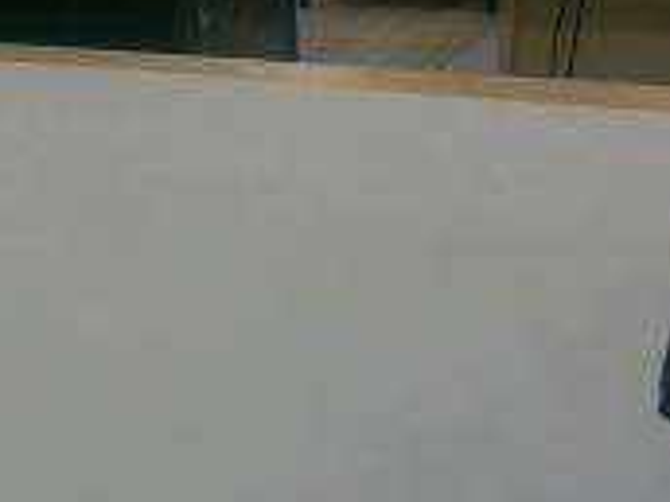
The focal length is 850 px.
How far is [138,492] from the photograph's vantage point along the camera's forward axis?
20.6 centimetres

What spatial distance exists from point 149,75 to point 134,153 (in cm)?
12.4

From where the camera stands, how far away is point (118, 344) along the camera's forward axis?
0.262 m

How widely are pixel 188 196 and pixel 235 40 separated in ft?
5.448

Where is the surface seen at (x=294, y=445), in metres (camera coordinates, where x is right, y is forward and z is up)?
(-0.011, 0.223, -0.051)

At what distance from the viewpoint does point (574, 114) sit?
42.0 centimetres

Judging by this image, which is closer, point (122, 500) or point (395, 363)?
point (122, 500)

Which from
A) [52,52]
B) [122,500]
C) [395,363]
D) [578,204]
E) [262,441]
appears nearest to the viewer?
[122,500]

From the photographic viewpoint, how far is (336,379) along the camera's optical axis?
0.811ft

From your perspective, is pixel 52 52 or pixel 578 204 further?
pixel 52 52

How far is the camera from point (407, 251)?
0.312m

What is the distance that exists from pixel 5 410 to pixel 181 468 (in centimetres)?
6.0

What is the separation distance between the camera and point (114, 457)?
21.7 cm

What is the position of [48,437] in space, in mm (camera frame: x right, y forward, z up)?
(-79, 222, -51)

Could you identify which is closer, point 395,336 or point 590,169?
point 395,336

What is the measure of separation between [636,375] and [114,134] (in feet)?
0.915

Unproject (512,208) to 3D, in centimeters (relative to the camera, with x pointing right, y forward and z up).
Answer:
(6.5, 34.1, 1.6)

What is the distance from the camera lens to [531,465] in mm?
218

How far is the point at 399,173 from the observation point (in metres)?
0.370

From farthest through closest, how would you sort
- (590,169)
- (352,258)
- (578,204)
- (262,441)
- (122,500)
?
(590,169)
(578,204)
(352,258)
(262,441)
(122,500)

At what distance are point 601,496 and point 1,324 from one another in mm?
186

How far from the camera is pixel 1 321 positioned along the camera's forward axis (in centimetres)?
27.4

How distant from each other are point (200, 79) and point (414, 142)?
0.157m
